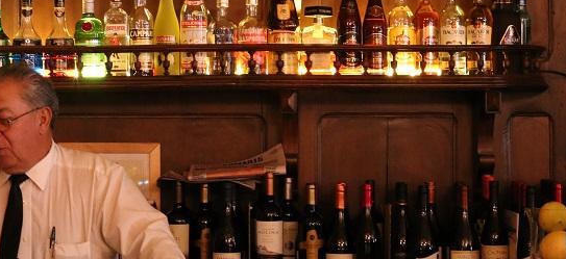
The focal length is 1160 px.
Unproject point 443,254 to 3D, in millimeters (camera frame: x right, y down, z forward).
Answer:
(509, 398, 3740)

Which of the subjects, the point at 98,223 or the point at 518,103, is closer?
the point at 98,223

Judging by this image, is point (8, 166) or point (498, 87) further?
point (498, 87)

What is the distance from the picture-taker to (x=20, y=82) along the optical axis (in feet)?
9.53

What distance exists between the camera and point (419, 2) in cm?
379

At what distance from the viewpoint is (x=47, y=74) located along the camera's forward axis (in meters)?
3.51

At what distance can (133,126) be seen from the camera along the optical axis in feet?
12.3

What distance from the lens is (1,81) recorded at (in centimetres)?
290

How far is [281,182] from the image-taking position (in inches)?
147

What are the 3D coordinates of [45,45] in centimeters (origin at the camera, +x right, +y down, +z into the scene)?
(-73, -26, 354)

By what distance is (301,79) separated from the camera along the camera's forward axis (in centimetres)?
351

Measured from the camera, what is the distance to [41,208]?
2956 millimetres

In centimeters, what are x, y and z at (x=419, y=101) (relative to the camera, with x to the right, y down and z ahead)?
(44, -9, 382)

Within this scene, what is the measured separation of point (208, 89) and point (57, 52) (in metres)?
0.48

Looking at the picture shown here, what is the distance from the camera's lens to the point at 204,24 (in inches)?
140

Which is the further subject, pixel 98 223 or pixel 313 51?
pixel 313 51

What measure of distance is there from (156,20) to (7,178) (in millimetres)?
961

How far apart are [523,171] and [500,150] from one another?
10 cm

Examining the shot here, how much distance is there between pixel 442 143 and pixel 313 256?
1.94ft

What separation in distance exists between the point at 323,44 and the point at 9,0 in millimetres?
1034

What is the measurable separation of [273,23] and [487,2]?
69 cm
